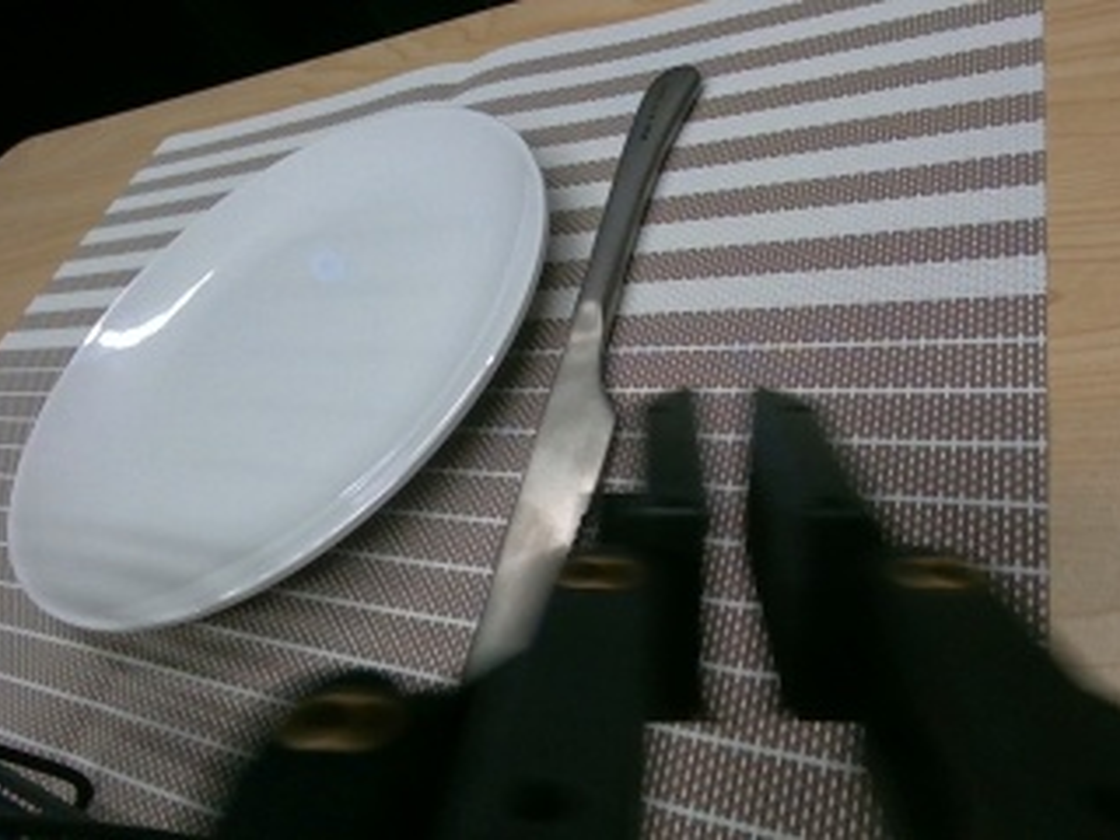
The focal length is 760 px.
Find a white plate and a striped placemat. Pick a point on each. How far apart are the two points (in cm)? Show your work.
White plate: pixel (281, 351), depth ≈ 25.4 cm
Striped placemat: pixel (887, 229), depth ≈ 18.8 cm
Offset across the image ≈ 18.4 cm
Depth offset = 25.4 - 18.8 = 6.6 cm
Distance = √(offset across the image² + depth offset²) = √(18.4² + 6.6²) = 19.5 cm
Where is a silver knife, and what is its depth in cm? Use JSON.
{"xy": [579, 386], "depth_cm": 19.4}
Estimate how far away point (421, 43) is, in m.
0.37
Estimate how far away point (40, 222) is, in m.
0.44
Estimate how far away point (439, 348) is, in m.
0.22
